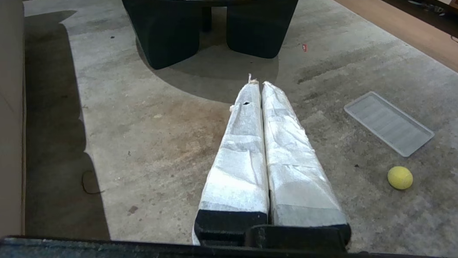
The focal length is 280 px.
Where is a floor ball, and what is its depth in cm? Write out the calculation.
Position in the image: (399, 176)
Endpoints: (400, 166), (400, 190)
Span in the image = 190 - 166 = 24 px
True span: about 6.8 cm
Depth = focal length * true span / span in the image = 280 * 6.8 / 24 = 79.3 cm
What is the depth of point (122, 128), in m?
0.948
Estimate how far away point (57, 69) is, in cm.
115.7
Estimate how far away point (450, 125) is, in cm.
102.1
